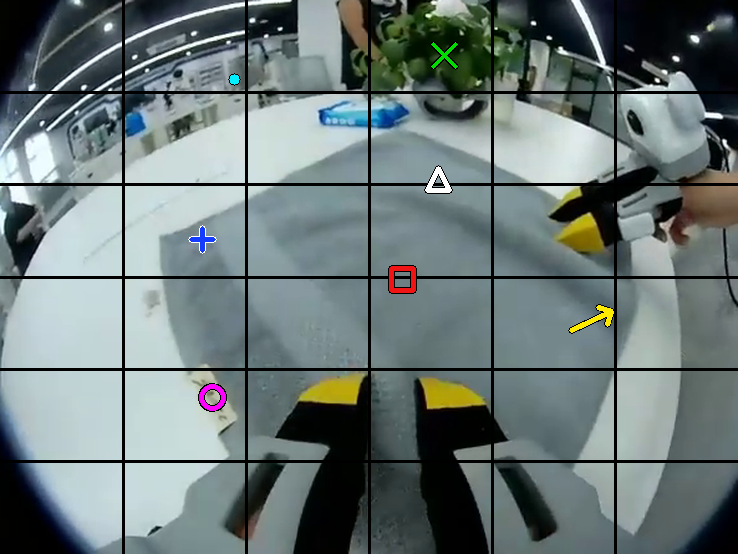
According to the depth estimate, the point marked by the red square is 166 mm from the camera.
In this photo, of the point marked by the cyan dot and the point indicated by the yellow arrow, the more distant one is the point marked by the cyan dot.
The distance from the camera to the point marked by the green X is 364 mm.
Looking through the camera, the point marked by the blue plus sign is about 214 mm away.
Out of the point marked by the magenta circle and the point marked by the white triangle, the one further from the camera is the point marked by the white triangle.
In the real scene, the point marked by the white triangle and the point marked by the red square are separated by 158 mm, point to point.
